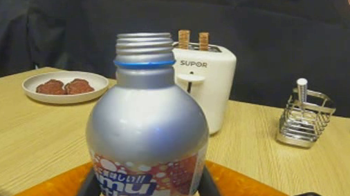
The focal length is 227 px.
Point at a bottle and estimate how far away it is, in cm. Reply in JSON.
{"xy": [147, 134], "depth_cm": 9.8}
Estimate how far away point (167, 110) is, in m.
0.103
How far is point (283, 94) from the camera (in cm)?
65.0
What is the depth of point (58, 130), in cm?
37.1
